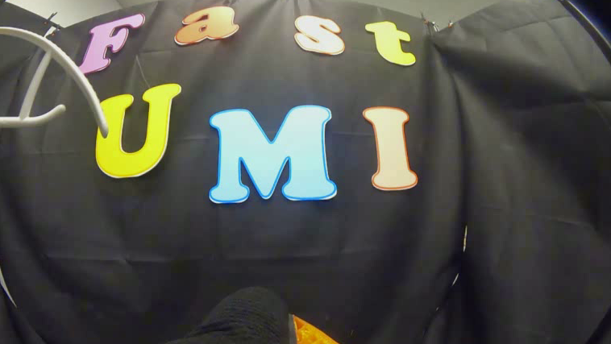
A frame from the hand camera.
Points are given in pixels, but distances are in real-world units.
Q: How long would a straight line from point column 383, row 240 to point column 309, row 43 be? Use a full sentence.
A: The distance of point column 383, row 240 from point column 309, row 43 is about 75.4 cm.
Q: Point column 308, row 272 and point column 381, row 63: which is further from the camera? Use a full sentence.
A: For point column 308, row 272 versus point column 381, row 63, the deeper object is point column 381, row 63.
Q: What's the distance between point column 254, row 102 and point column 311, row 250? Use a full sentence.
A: The estimated distance from point column 311, row 250 to point column 254, row 102 is 49.3 cm.
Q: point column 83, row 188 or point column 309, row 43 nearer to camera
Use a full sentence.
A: Out of point column 83, row 188 and point column 309, row 43, closest to the camera is point column 83, row 188.
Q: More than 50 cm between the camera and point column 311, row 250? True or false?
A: True
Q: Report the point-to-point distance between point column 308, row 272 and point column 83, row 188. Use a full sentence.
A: Taking depth into account, point column 308, row 272 and point column 83, row 188 are 71.6 cm apart.
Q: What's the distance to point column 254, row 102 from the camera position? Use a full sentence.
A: The camera sees point column 254, row 102 at a depth of 69.7 cm.
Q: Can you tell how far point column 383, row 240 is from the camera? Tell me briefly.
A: Point column 383, row 240 sits 71.3 cm from the camera.
